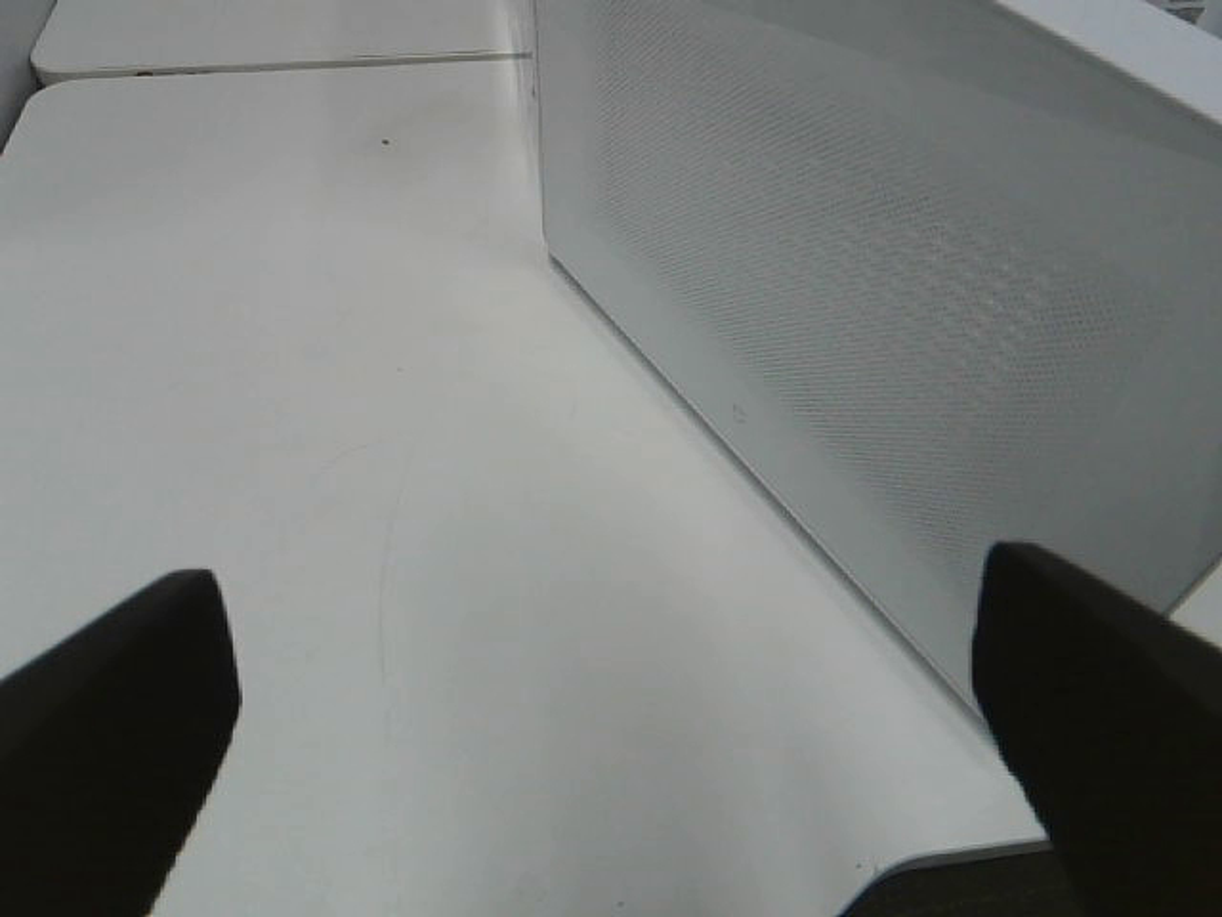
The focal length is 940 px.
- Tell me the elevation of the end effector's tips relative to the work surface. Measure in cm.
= 24.7
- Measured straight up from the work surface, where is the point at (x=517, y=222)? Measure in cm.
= 0.0
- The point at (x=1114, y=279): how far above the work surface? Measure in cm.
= 20.2
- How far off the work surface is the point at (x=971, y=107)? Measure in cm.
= 22.1
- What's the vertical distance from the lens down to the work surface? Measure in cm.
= 35.9
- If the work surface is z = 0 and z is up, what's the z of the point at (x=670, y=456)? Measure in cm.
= 0.0
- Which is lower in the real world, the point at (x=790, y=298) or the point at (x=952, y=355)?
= point at (x=790, y=298)
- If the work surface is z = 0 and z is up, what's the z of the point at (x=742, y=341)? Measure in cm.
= 7.5
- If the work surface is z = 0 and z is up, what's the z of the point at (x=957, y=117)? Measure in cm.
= 21.6
